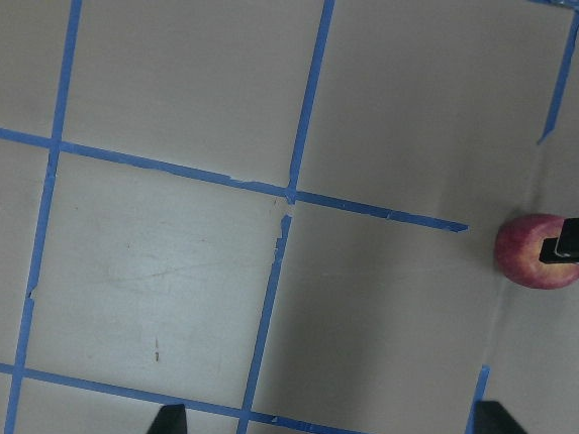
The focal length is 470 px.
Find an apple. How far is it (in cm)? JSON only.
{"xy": [522, 234], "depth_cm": 43.2}
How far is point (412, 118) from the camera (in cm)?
46.1
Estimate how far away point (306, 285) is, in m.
0.48
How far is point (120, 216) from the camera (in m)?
0.47
